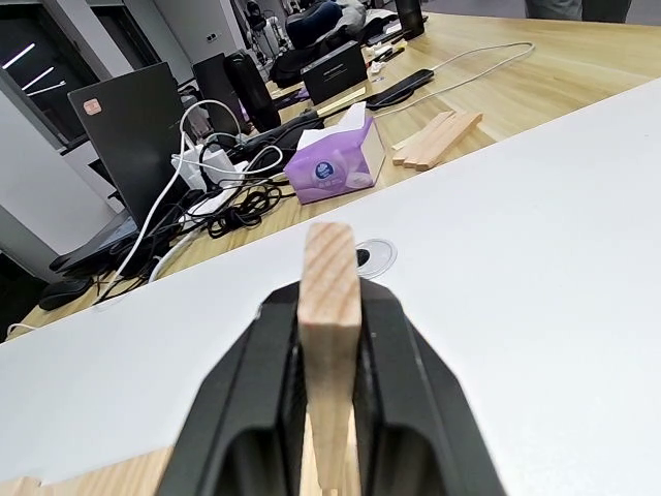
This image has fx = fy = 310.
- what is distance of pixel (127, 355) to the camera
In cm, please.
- 35.9cm
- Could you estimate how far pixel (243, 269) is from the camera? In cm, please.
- 39.6cm
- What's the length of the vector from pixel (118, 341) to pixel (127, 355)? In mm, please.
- 46mm
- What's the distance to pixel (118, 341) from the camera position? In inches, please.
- 15.4in
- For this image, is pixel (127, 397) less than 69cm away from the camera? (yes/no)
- yes
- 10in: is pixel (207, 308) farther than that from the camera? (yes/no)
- yes
